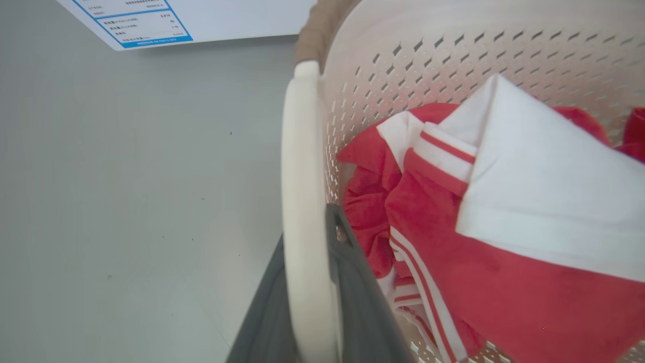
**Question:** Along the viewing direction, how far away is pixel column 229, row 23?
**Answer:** About 19.5 centimetres

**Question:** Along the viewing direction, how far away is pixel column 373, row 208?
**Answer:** About 16.4 centimetres

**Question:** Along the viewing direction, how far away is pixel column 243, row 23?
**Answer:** About 19.8 centimetres

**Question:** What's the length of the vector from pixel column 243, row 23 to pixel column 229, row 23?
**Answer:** About 1.1 centimetres

